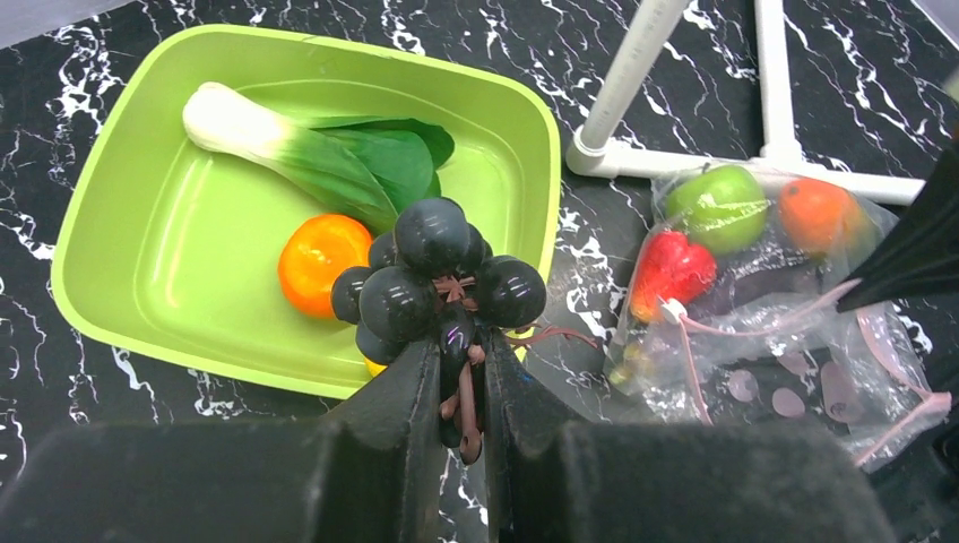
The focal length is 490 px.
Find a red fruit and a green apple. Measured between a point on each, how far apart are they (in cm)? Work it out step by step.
Red fruit: pixel (677, 263), depth ≈ 38.6 cm
Green apple: pixel (717, 204), depth ≈ 38.6 cm
Difference across the image ≈ 5.7 cm
Depth difference = 38.6 − 38.6 = 0.0 cm
Distance = √(difference across the image² + depth difference²) = √(5.7² + 0.0²) = 5.7 cm
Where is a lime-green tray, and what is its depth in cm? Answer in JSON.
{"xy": [184, 217], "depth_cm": 44.1}
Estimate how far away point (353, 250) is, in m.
0.383
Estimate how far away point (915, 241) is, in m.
0.280
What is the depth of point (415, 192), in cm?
38.3
